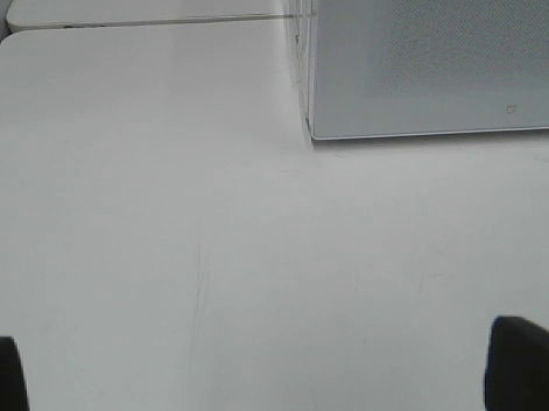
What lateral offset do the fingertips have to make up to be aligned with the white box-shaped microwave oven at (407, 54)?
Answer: Roughly 0.123 m right for the white box-shaped microwave oven at (407, 54).
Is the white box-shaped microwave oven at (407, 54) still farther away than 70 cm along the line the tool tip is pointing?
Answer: no
